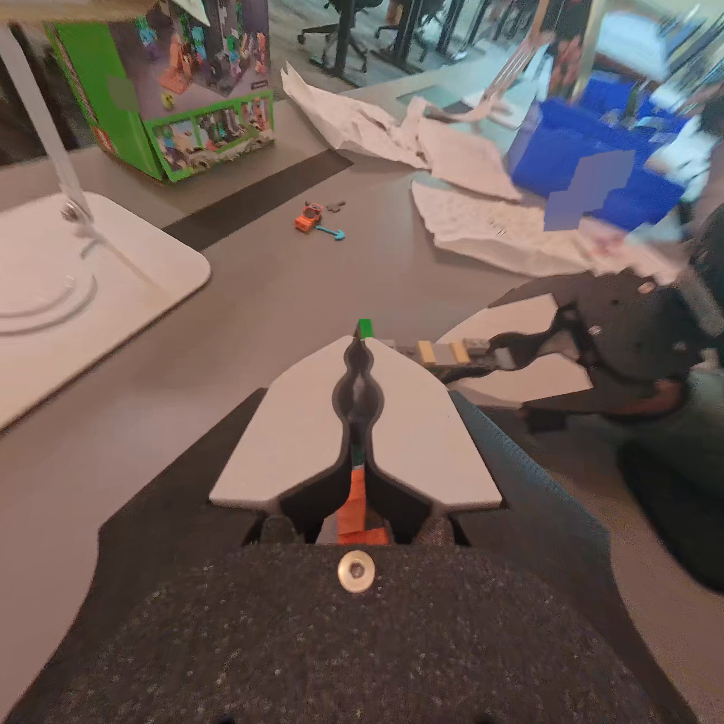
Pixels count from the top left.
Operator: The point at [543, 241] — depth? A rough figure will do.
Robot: 18 in
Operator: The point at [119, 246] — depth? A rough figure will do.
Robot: 11 in
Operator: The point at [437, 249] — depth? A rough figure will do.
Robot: 15 in
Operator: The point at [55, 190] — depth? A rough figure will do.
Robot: 12 in
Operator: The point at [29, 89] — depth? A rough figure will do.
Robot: 7 in
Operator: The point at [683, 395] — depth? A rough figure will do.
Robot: 8 in
